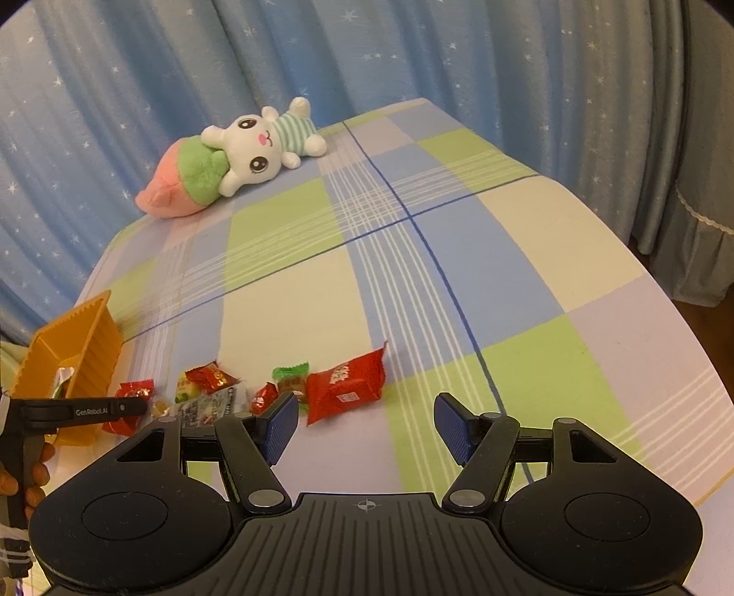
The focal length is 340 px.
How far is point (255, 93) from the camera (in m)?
0.581
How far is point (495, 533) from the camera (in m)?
0.047
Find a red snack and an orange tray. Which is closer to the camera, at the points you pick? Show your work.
Red snack: at (353, 383), depth ≈ 21.7 cm
Orange tray: at (87, 344), depth ≈ 29.5 cm
Comparison: 21.7 < 29.5
Answer: red snack
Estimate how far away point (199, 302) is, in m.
0.374
